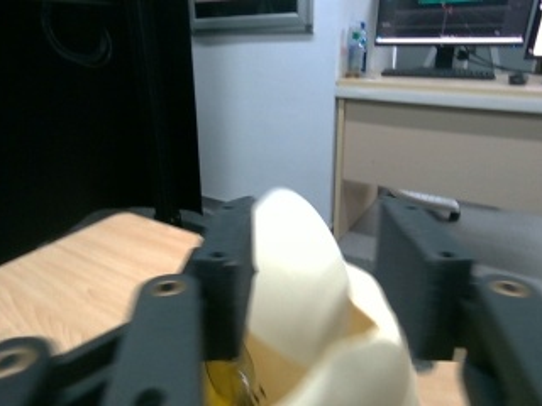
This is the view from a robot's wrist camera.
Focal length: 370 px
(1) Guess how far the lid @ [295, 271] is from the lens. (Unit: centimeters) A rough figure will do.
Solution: Roughly 15 cm.
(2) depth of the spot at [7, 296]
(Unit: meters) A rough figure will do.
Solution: Somewhere near 0.48 m.
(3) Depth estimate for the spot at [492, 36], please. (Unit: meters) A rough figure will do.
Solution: 1.43 m from the camera.
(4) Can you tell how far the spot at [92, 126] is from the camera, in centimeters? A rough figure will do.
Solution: 165 cm.
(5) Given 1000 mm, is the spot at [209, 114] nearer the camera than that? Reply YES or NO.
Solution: NO.
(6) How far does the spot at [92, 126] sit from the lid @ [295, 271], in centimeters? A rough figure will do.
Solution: Best guess: 174 cm.
